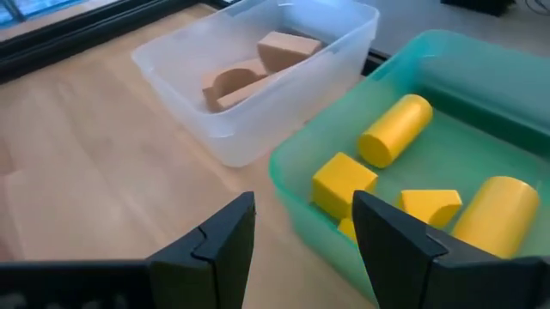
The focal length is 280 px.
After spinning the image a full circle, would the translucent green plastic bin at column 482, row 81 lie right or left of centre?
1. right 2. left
1
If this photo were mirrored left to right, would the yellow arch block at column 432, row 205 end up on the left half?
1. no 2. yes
2
